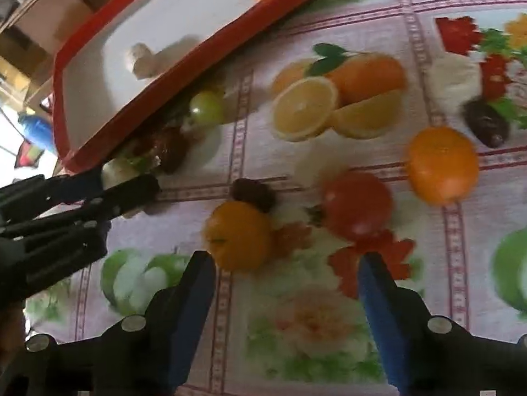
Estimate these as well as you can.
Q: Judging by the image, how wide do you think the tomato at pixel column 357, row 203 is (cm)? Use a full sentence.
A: The true width of the tomato at pixel column 357, row 203 is 3.2 cm.
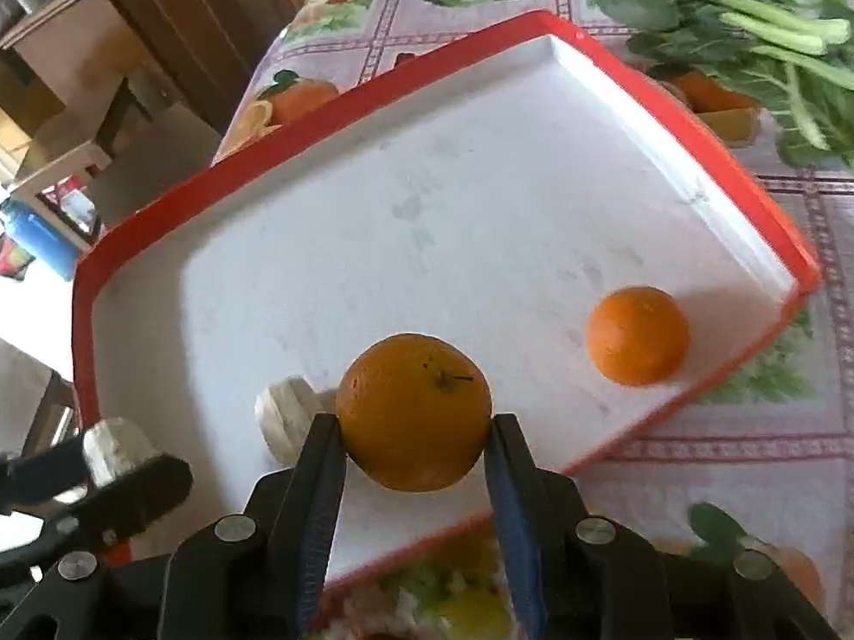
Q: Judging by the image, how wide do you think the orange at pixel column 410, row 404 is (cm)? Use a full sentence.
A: The true width of the orange at pixel column 410, row 404 is 3.5 cm.
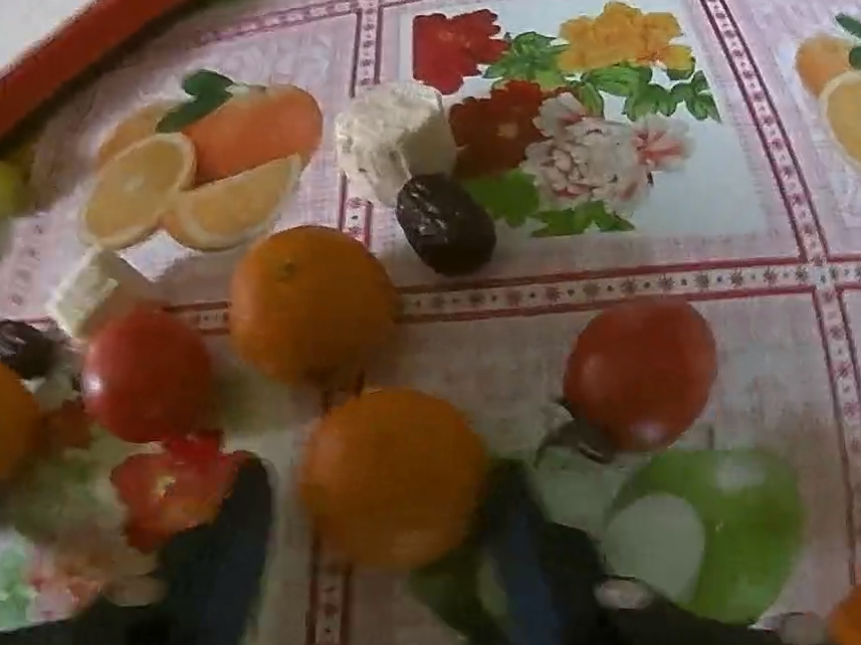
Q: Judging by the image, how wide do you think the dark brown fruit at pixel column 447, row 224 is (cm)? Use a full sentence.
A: The true width of the dark brown fruit at pixel column 447, row 224 is 1.8 cm.
